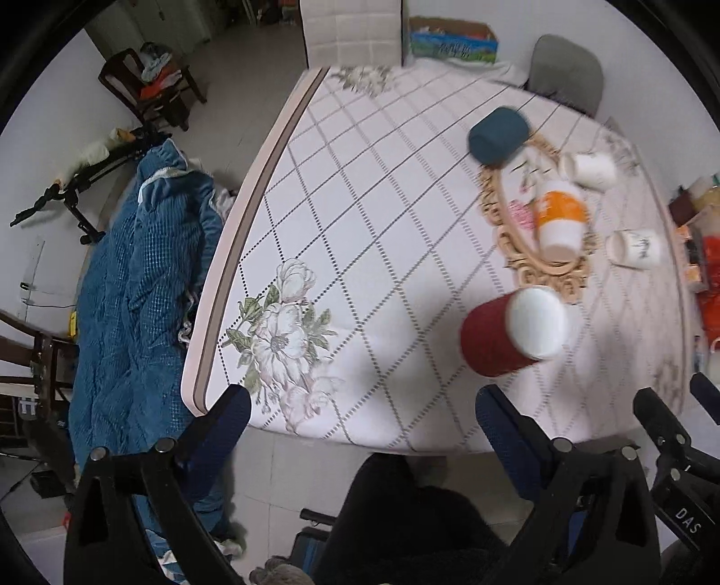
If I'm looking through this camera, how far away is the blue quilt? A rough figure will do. approx. 608 mm
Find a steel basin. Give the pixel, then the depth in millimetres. not in this picture
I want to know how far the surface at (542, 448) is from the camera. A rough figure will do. approx. 65 mm
